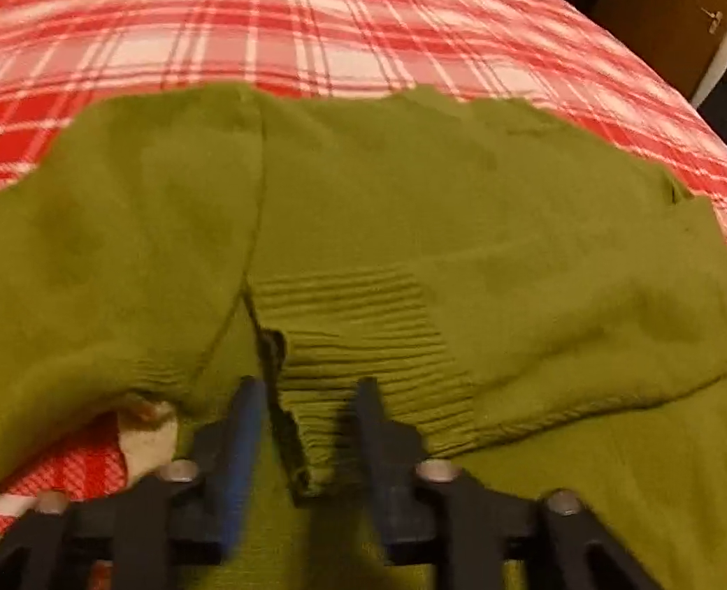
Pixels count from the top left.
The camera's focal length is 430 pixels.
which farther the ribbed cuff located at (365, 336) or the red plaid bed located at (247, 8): the red plaid bed
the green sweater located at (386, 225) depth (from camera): 7.2 inches
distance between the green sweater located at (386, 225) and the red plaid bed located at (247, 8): 11.3 inches
